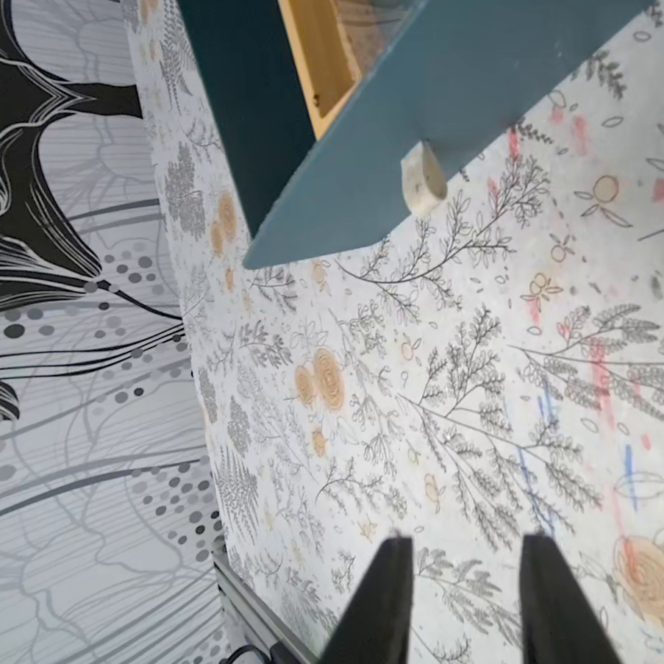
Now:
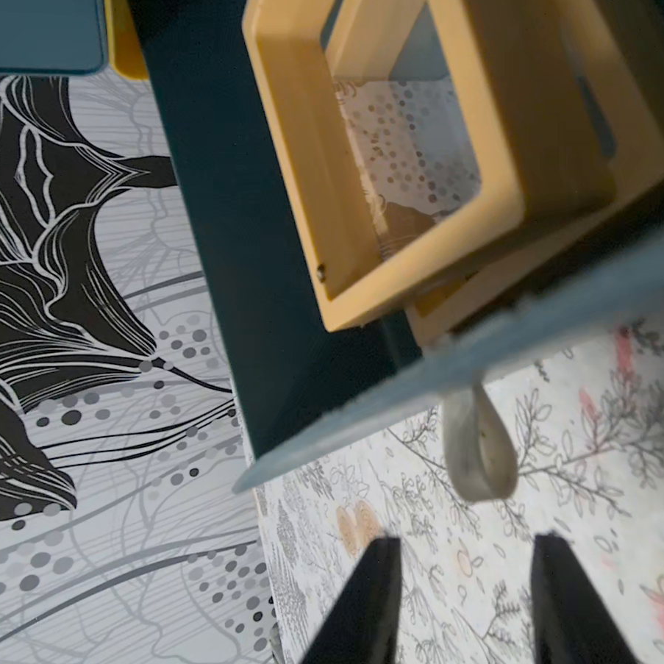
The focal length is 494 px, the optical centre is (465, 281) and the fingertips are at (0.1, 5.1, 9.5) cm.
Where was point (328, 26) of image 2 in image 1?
out of view
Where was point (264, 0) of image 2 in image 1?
out of view
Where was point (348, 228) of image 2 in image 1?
[334, 74]
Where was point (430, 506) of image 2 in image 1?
[381, 319]
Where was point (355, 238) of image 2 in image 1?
[338, 80]
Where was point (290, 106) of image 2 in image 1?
out of view
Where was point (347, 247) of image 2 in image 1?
[333, 86]
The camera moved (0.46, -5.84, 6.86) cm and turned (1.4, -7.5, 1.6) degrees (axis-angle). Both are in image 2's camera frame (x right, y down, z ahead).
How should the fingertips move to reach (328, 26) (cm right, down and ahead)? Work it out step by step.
Match in image 1: out of view, so can't triangulate
Depth ≈ 14.8 cm
Right of the camera ≈ -4.1 cm
Down from the camera ≈ -7.1 cm
From the fingertips = (right, down, depth) - fingertips = (-4.1, -7.1, 14.8) - (0.1, 5.1, 9.5) = (-4.2, -12.2, 5.3) cm
Is that point where the fingertips would close? no
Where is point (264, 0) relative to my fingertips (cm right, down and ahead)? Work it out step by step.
Match in image 1: out of view, so can't triangulate
Depth ≈ 13.0 cm
Right of the camera ≈ -5.3 cm
Down from the camera ≈ -6.9 cm
From the fingertips = (right, down, depth) - fingertips = (-5.3, -6.9, 13.0) - (0.1, 5.1, 9.5) = (-5.4, -12.0, 3.5) cm
Is that point where the fingertips would close? no
